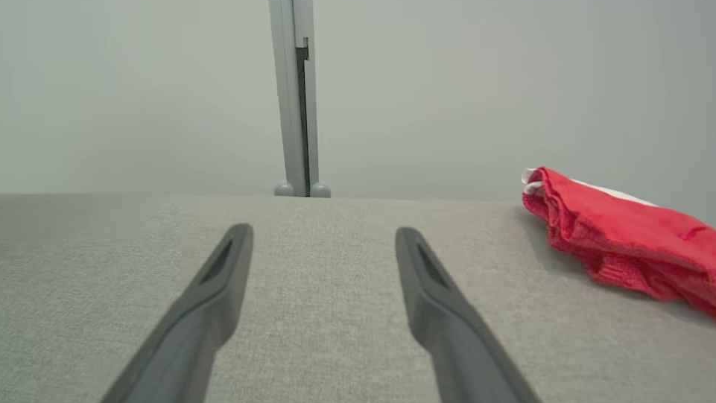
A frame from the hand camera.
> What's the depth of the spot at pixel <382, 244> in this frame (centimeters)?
31.6 cm
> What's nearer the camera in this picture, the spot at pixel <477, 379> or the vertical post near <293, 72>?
the spot at pixel <477, 379>
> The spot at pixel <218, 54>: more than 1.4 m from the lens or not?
no
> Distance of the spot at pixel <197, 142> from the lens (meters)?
0.664 m
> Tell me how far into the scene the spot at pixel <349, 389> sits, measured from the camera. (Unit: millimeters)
191 mm
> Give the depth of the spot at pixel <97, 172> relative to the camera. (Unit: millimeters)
704 mm
